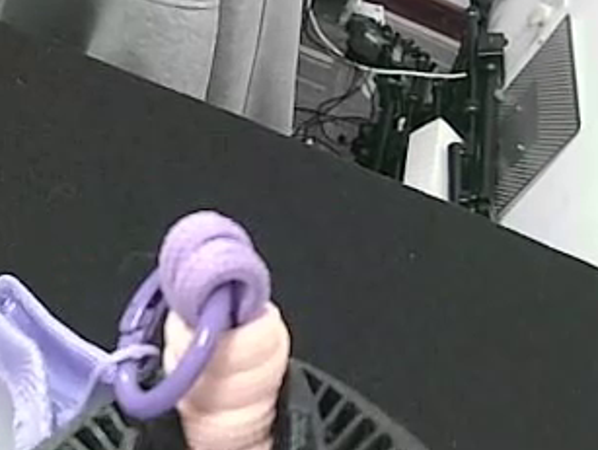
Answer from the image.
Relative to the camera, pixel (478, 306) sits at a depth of 49 centimetres.
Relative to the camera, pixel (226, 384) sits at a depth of 12 centimetres.
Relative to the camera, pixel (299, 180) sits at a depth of 50 centimetres.
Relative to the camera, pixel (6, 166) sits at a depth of 44 centimetres.
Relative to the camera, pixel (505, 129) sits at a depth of 146 centimetres.
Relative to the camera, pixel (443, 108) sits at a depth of 152 centimetres.
